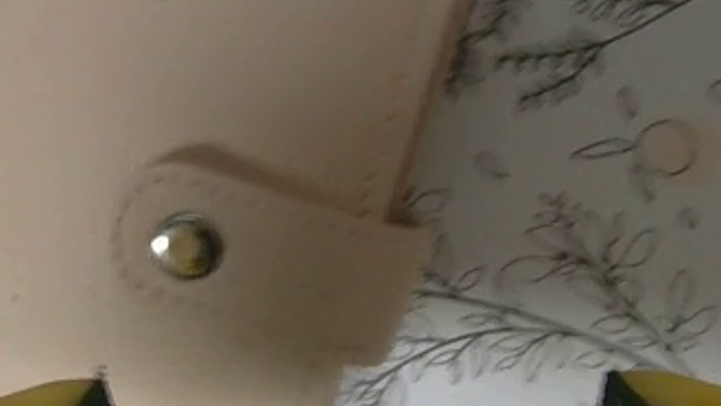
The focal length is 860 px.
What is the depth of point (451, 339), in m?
0.141
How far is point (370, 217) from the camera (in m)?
0.120
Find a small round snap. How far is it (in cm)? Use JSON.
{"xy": [184, 243], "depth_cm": 11.9}
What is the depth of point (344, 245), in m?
0.119
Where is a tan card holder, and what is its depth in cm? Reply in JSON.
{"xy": [204, 44], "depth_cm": 12.0}
